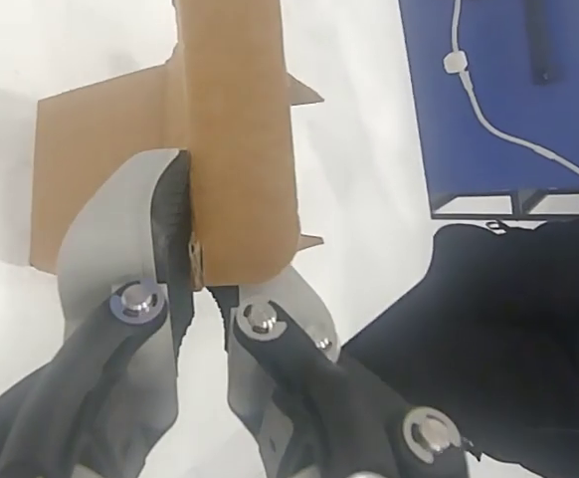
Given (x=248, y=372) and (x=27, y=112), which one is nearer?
(x=248, y=372)

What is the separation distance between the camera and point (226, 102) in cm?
10.2

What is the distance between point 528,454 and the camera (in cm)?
74.0

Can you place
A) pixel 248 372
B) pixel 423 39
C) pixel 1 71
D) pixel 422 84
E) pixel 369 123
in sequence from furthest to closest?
1. pixel 422 84
2. pixel 423 39
3. pixel 369 123
4. pixel 1 71
5. pixel 248 372

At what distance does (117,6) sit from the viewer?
10.69 inches

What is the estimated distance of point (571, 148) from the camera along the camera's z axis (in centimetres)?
63.1

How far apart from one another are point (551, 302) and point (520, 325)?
54mm

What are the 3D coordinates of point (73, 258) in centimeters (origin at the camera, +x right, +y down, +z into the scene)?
(-4.6, 0.5, 9.8)

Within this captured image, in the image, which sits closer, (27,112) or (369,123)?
(27,112)

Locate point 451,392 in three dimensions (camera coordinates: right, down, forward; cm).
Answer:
(24.4, 23.4, 79.5)

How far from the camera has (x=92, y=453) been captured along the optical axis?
0.07 m

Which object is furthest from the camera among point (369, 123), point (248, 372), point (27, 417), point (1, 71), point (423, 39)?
point (423, 39)

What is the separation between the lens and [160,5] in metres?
0.30

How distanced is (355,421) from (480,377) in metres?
0.77

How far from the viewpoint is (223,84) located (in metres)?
0.10

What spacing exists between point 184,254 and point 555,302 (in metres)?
0.77

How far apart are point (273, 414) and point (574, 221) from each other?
858 millimetres

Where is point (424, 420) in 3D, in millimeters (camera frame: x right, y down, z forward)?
(20, 28, 80)

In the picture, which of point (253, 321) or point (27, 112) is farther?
point (27, 112)

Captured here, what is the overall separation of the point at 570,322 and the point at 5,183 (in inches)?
29.46

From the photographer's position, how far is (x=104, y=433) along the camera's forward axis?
0.248 ft

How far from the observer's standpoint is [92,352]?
3.14 inches

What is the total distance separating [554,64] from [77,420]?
68.7 centimetres
